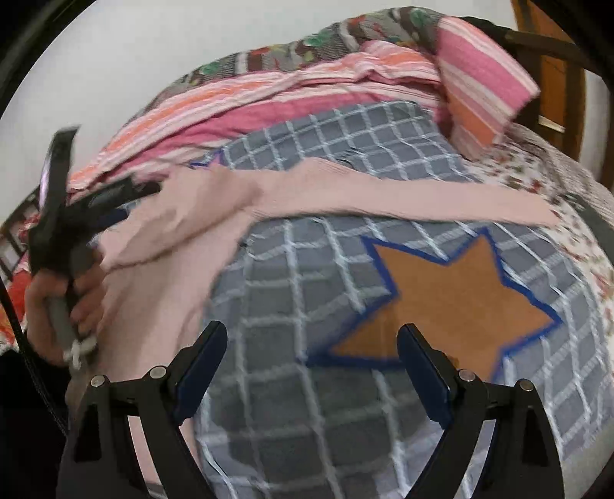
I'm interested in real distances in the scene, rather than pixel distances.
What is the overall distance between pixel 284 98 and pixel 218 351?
44.2cm

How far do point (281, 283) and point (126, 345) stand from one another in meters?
0.167

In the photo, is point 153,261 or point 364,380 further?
point 153,261

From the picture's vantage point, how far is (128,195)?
16.3 centimetres

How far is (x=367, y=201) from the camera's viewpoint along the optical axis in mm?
245

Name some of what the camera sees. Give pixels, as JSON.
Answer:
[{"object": "striped pillow", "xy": [484, 85]}, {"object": "garment", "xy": [184, 219]}, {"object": "floral sheet", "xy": [537, 180]}]

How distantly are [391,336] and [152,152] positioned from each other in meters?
0.558

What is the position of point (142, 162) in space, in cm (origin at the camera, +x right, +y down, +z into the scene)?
(-38.6, -22.6, 40.3)

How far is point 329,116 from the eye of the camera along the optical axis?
0.354 meters

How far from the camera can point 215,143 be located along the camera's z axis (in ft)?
1.299

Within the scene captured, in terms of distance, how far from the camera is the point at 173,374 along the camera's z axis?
6.6 cm

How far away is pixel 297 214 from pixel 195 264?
0.124 m

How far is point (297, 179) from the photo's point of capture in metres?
0.289

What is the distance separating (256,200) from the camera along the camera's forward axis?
0.999 ft

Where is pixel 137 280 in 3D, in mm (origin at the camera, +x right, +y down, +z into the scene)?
(-227, 23, 246)

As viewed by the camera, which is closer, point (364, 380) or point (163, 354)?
point (364, 380)

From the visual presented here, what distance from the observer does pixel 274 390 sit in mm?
128

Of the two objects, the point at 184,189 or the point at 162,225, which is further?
the point at 184,189
